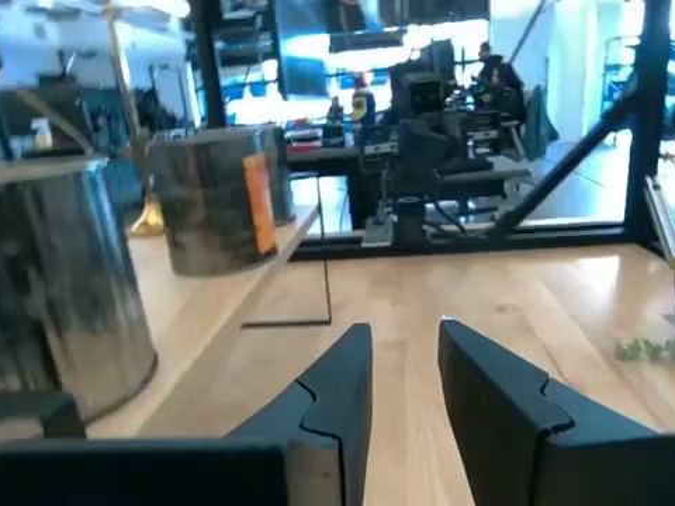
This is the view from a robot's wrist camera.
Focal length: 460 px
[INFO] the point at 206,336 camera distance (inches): 8.7
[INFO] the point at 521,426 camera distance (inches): 2.4
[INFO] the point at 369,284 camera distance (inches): 25.8
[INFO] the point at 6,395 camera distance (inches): 5.0
